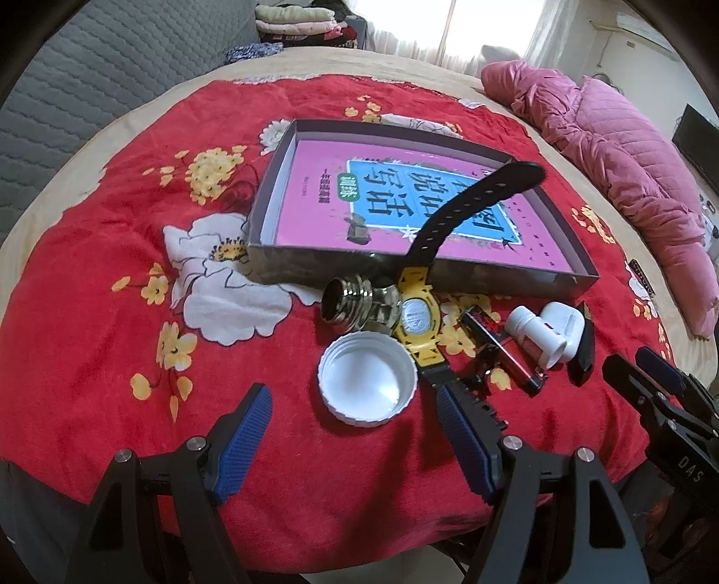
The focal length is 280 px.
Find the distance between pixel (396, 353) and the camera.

Estimated at 14.5 cm.

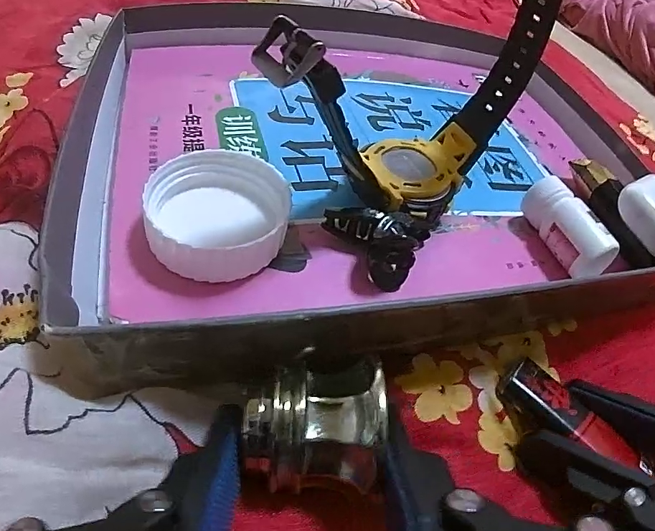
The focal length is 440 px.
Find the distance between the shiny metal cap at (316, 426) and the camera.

Estimated at 9.5 cm.

